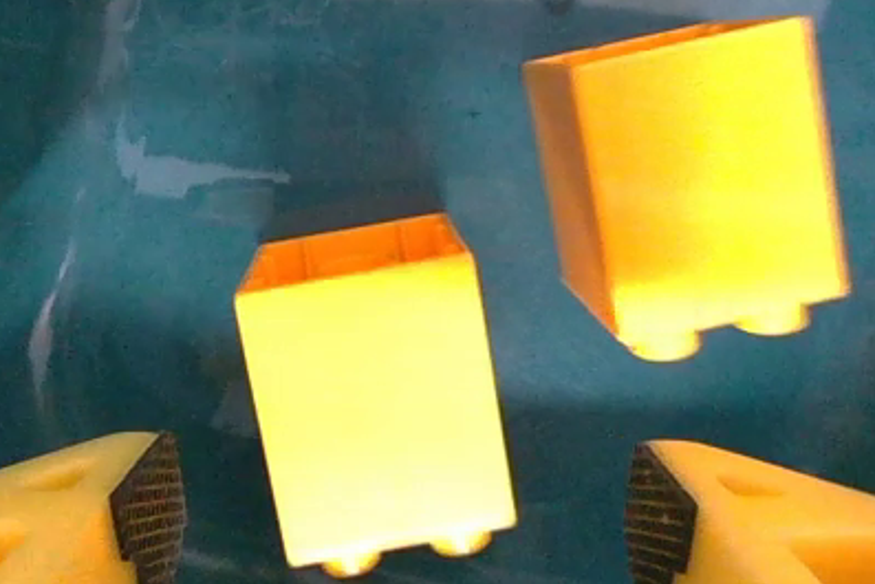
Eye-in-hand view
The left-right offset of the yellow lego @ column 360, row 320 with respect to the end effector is 0.6 cm left.
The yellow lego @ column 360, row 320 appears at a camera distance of 11.3 cm.
